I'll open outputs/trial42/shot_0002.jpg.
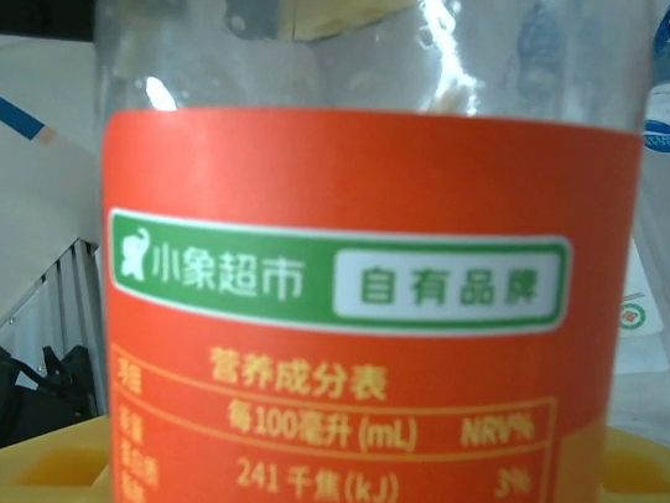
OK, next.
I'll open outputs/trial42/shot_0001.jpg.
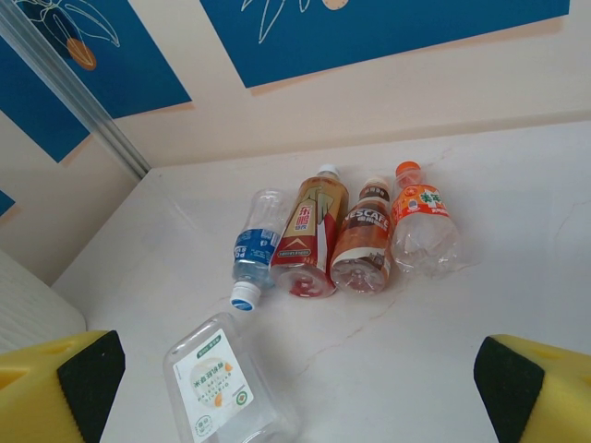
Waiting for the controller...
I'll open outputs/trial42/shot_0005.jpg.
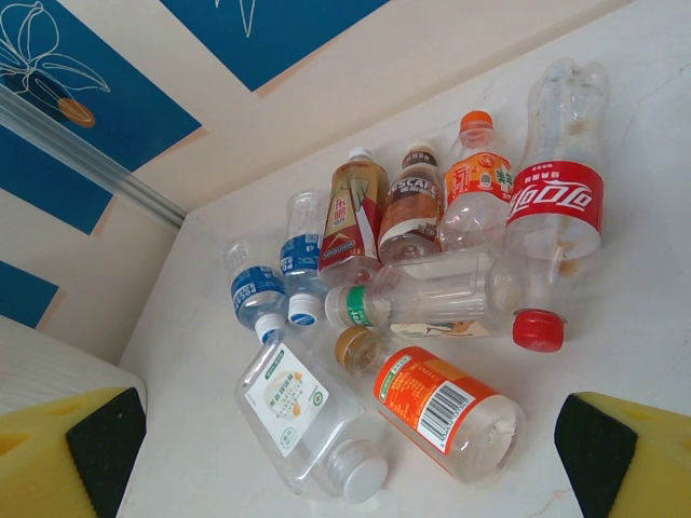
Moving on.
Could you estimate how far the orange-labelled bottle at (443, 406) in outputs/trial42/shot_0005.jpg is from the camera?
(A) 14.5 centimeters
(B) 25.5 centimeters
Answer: B
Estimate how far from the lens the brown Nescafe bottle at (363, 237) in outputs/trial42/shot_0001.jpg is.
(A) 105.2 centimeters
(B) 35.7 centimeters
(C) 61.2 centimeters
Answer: B
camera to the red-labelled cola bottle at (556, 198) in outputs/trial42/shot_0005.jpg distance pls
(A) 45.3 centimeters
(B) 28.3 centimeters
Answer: B
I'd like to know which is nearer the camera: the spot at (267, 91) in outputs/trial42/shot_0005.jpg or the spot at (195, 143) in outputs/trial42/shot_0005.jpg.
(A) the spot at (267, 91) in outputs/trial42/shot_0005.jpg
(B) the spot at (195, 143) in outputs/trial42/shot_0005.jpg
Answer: A
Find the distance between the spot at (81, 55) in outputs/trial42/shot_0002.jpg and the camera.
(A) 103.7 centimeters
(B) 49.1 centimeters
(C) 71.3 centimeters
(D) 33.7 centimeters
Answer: D
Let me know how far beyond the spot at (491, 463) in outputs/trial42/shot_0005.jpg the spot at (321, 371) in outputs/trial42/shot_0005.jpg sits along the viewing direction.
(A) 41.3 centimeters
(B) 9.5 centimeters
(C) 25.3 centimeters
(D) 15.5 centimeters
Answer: B
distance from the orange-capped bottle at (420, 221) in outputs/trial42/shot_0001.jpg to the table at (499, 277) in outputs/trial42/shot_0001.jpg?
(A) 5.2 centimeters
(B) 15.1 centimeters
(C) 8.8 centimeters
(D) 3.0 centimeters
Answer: C
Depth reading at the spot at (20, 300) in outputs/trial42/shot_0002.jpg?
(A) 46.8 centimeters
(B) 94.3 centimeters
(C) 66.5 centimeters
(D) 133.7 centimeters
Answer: C
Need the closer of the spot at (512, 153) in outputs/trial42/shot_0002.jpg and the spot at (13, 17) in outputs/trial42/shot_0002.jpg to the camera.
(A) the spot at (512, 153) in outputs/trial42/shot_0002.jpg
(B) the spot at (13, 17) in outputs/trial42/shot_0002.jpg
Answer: A
